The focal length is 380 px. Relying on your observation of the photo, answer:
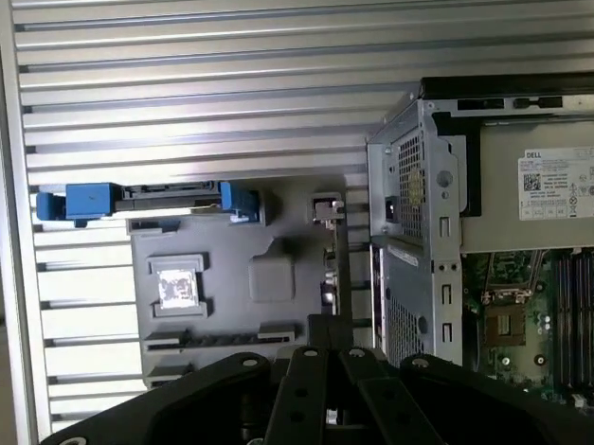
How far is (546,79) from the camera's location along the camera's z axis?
208 millimetres

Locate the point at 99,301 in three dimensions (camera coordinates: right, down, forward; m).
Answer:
(-0.202, 0.081, 0.381)

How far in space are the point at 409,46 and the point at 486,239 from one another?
9.35 inches

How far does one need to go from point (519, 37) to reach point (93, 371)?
0.551 meters

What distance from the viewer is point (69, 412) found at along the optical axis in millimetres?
385

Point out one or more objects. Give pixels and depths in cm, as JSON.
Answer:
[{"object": "ram", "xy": [329, 269], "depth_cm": 30.8}]

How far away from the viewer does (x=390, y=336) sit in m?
0.308

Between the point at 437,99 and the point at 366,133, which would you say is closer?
the point at 437,99

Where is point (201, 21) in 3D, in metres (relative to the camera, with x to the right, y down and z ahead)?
(-0.095, -0.200, 0.371)

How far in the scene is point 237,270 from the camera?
14.61 inches

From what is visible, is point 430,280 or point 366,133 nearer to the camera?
point 430,280

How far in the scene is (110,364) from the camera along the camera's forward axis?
383mm

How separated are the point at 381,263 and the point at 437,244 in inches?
4.72

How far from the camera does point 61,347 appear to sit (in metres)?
0.383

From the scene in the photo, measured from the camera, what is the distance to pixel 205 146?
375 mm

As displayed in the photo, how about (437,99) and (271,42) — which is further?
(271,42)

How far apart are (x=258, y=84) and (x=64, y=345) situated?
0.333 meters

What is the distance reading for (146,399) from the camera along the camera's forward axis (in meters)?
0.090
